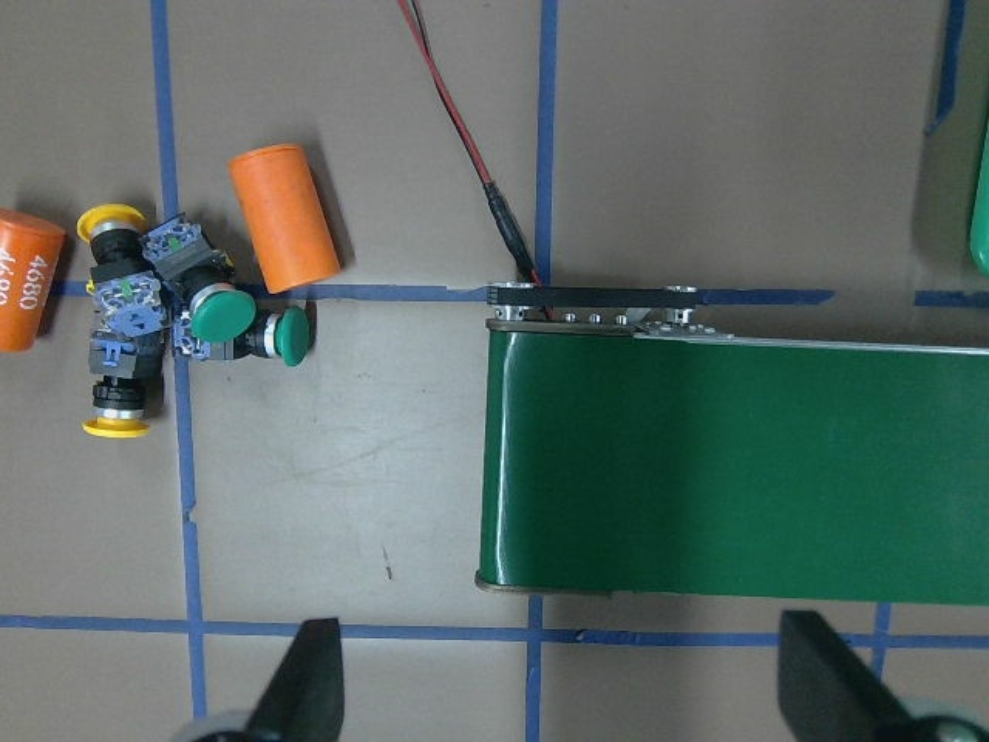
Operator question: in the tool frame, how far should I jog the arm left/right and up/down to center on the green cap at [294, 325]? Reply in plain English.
The sideways and vertical offset from the gripper's axis to the green cap at [294, 325] is 14.3 centimeters to the left and 5.7 centimeters up.

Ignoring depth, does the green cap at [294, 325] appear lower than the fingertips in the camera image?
No.

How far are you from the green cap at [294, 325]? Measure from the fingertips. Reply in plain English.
The green cap at [294, 325] sits 34.0 centimeters from the gripper's fingertips.

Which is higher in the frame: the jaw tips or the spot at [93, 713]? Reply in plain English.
The jaw tips are higher in the frame.

